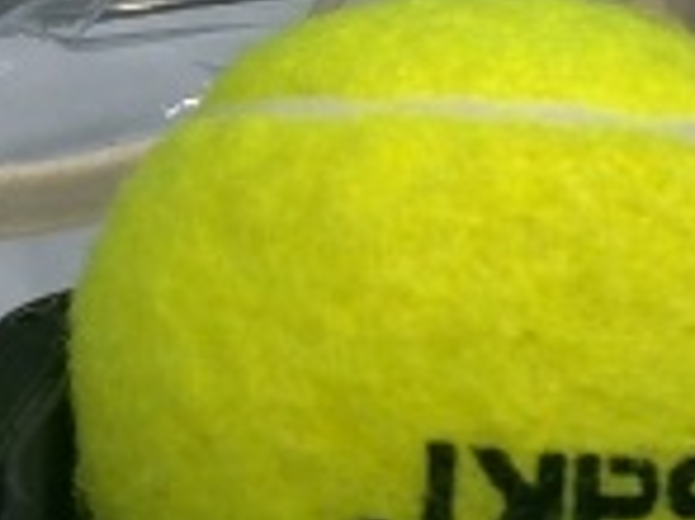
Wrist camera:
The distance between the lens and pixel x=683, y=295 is 6.1 cm.
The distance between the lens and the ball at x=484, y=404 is 6.0 cm.
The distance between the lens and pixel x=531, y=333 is 6.0 cm.
